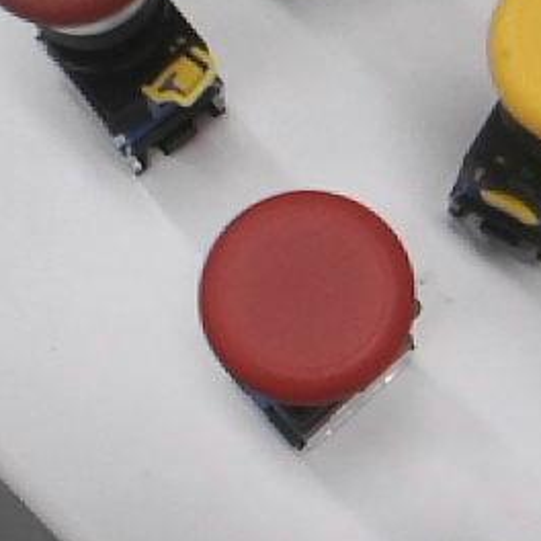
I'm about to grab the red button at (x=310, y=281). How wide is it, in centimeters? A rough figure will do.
4 cm, roughly.
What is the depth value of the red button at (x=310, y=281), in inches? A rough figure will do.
It's 7 in away.
